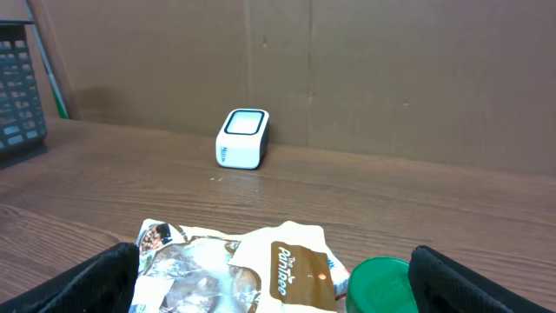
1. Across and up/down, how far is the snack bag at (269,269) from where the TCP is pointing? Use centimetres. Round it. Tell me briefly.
Adjust 1 cm left and 15 cm down.
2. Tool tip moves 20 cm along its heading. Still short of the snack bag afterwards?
no
